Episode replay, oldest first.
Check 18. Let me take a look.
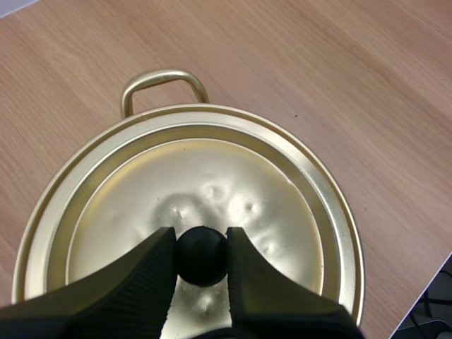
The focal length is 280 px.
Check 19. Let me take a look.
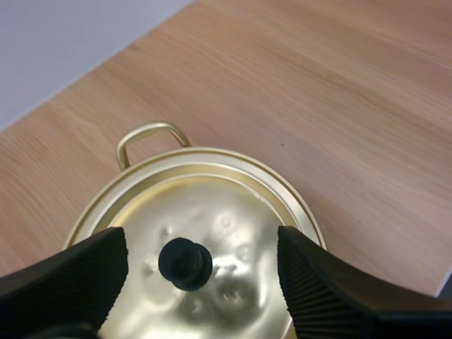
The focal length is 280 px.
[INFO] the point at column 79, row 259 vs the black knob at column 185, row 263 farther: The black knob at column 185, row 263.
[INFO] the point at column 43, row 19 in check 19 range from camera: 30.0 cm.
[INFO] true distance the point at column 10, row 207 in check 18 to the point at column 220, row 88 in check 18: 20.4 cm.
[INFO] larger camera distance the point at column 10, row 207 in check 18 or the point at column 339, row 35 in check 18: The point at column 339, row 35 in check 18.
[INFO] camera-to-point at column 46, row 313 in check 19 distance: 7.0 cm.
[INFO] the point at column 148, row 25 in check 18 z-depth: 28.6 cm.
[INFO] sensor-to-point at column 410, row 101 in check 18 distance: 28.2 cm.
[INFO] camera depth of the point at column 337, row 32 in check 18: 30.4 cm.
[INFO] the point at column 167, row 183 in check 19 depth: 19.9 cm.
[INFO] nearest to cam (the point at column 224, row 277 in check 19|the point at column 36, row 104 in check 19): The point at column 224, row 277 in check 19.
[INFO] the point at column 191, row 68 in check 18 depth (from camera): 27.3 cm.
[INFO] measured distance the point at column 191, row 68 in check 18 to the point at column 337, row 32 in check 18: 17.0 cm.
